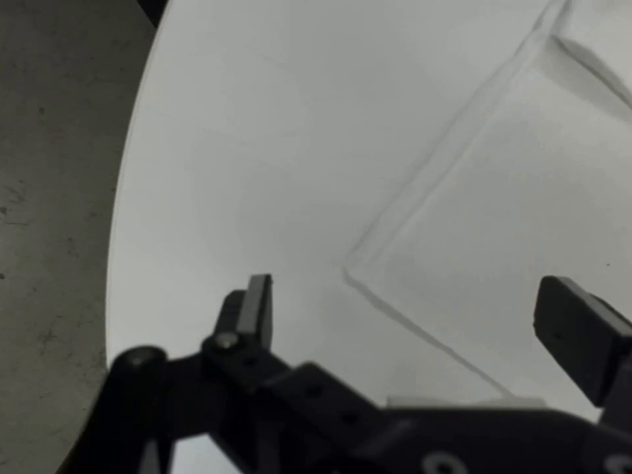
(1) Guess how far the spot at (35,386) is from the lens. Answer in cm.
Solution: 110.1
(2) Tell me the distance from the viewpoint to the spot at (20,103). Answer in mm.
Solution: 953
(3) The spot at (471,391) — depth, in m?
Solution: 0.258
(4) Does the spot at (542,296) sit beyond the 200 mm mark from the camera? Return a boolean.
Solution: False
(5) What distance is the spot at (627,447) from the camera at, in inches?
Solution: 3.0
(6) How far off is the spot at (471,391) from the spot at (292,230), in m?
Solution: 0.129
